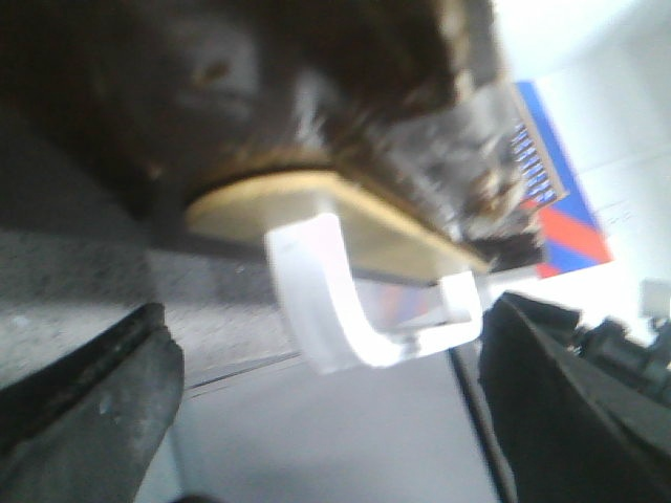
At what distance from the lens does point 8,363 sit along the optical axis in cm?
18.3

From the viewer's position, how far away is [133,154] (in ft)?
0.218

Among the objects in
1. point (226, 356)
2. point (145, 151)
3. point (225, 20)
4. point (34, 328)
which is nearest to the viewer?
point (225, 20)

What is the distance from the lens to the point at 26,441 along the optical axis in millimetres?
63

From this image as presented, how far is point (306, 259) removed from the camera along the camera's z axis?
0.096 m

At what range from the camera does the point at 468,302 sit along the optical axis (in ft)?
0.725

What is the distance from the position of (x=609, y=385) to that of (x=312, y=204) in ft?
0.182

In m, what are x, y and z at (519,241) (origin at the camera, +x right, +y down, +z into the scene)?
(0.075, 0.005, 0.211)

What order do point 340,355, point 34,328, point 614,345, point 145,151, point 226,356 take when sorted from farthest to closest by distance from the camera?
point 614,345
point 226,356
point 34,328
point 340,355
point 145,151

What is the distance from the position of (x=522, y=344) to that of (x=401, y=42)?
0.064 metres

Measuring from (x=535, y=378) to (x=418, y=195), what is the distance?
0.134ft

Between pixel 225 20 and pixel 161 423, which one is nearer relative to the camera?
pixel 225 20

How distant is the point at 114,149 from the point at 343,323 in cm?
5.0

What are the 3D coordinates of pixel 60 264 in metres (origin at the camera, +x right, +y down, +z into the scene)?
(-0.115, 0.015, 0.216)

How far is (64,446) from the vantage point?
0.232 ft

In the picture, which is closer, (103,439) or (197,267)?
(103,439)

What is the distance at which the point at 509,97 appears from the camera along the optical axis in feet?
0.242

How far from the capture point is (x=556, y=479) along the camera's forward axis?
84 mm

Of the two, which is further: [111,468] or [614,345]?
[614,345]

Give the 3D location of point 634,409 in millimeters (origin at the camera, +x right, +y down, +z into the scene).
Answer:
(42, 26, 73)

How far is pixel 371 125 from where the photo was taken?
2.79 inches

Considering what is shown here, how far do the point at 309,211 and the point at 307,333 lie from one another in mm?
23
